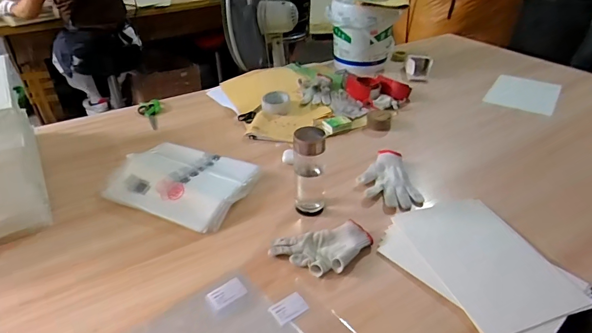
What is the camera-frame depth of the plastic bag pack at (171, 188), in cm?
88.6
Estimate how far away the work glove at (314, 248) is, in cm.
71.4
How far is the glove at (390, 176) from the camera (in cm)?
87.7
